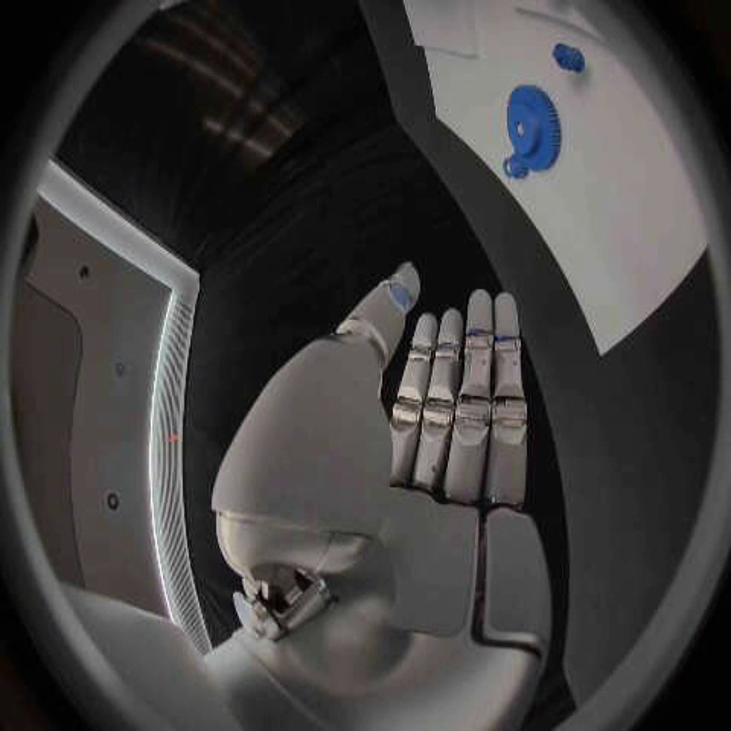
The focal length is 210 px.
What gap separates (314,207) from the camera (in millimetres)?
1062

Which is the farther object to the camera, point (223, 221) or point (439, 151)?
point (223, 221)

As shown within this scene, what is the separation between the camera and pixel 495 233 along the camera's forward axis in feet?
0.877

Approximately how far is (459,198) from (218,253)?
6.338ft

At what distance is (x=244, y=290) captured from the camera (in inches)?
46.61

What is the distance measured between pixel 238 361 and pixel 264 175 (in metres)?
1.040

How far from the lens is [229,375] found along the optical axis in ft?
3.630

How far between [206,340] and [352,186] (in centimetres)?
134.3

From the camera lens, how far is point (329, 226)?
3.204 ft

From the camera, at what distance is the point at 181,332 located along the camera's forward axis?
49.21 inches

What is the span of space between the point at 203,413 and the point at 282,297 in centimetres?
86.9

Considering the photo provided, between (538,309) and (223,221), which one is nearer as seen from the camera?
(538,309)

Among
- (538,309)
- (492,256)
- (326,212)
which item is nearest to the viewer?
(538,309)

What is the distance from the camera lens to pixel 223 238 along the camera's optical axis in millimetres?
1349

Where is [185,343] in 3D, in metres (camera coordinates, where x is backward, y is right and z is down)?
(-1.272, -1.466, -0.145)

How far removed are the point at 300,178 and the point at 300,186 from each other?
7.7cm

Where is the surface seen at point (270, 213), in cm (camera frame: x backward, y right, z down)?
(-123.3, -69.7, -87.1)

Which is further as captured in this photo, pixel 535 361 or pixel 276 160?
pixel 276 160

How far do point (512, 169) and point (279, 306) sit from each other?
3.551 ft

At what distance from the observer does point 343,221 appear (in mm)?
948

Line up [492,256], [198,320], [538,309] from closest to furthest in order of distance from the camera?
[538,309] < [492,256] < [198,320]

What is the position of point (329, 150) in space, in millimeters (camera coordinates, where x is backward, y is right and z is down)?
(-1062, -249, -1135)

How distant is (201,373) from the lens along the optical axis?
1.246 metres
